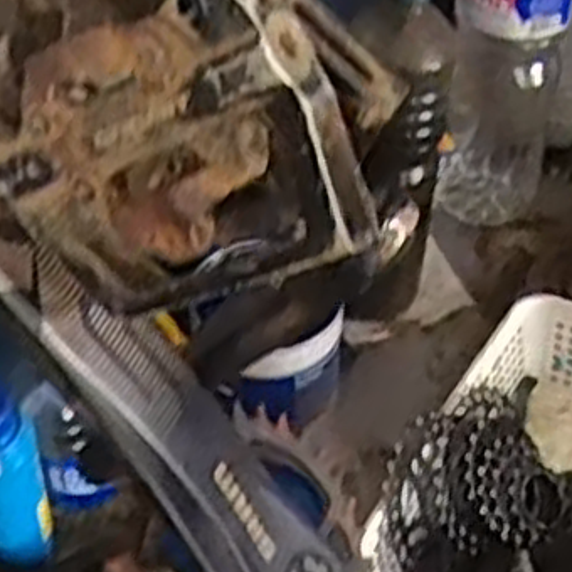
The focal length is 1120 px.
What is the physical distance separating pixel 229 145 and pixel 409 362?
0.60m

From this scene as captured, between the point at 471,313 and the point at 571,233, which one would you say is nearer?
the point at 471,313

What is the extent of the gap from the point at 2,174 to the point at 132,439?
0.09 m

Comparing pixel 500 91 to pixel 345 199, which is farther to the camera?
pixel 500 91

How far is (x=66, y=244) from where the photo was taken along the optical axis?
0.29m

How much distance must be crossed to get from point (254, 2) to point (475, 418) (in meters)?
0.49

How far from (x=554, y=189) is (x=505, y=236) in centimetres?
8.7

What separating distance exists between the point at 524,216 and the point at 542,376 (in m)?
0.21

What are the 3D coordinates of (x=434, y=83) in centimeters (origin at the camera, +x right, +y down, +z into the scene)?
(9.8, -13.3, 73.6)

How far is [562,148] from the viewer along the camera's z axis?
98.8 cm

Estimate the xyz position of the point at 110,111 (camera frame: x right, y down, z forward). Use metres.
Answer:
(-0.039, -0.039, 0.256)

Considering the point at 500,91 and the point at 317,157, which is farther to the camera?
the point at 500,91

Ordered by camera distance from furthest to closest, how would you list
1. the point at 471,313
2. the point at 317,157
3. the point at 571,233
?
the point at 571,233
the point at 471,313
the point at 317,157

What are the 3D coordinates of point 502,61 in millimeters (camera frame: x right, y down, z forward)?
(164, -170, 845)

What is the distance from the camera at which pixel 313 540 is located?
1.266ft

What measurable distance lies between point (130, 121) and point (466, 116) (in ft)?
2.30

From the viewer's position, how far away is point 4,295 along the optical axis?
0.30 m

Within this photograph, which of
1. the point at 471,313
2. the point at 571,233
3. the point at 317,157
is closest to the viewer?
the point at 317,157

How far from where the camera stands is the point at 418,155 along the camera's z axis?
2.487 ft

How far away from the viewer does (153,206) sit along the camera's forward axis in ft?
0.85

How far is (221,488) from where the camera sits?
34.8 cm

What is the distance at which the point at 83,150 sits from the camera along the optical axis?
0.27 meters

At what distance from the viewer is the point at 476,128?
0.93 metres
